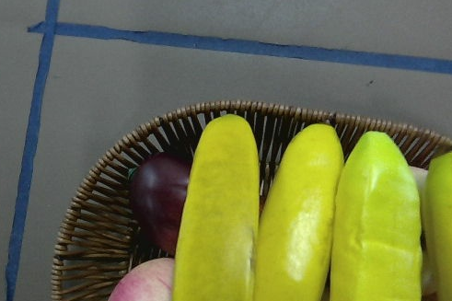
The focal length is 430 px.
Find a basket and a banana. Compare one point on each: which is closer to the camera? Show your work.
Basket: at (100, 244), depth ~ 29.2 cm
Banana: at (213, 276), depth ~ 19.5 cm
Comparison: 19.5 < 29.2
Answer: banana
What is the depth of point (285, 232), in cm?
21.5
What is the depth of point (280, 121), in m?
0.274
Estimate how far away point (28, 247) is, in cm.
32.1
